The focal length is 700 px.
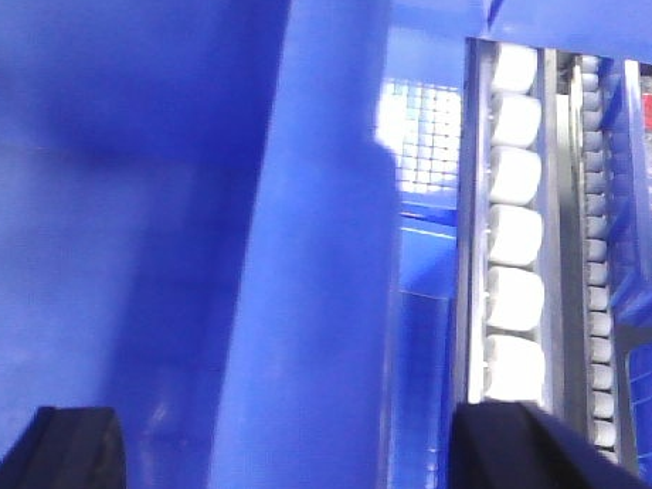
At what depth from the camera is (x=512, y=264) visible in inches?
14.47

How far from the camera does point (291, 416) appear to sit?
12.5cm

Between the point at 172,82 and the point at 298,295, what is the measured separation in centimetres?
15.8

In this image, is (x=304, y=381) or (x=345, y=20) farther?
(x=345, y=20)

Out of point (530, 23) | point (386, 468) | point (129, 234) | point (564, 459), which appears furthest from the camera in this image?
point (530, 23)

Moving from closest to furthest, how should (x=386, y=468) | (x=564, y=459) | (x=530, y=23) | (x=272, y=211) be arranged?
(x=564, y=459) → (x=386, y=468) → (x=272, y=211) → (x=530, y=23)

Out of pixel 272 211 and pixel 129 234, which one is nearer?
pixel 272 211

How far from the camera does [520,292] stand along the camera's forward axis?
35.5 centimetres

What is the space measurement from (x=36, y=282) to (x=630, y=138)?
86.3cm

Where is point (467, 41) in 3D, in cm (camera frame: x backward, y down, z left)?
(-41.8, -11.8, -8.1)

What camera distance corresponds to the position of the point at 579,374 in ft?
3.00

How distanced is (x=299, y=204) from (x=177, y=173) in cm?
18.0

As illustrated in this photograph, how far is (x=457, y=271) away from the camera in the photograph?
1.327ft

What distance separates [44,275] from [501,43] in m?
0.28

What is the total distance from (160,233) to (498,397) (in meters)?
0.17

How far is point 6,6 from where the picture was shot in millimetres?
235

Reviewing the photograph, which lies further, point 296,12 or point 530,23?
point 530,23

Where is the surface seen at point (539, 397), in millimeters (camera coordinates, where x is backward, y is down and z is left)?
(-339, 73, -100)

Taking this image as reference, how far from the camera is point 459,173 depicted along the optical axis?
0.45 meters

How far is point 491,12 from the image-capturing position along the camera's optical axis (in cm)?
38.9

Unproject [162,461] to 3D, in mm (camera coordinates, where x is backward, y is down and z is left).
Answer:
(-264, 83, 63)

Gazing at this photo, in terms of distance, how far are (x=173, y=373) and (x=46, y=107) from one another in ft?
0.40

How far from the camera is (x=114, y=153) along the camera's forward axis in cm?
31.1
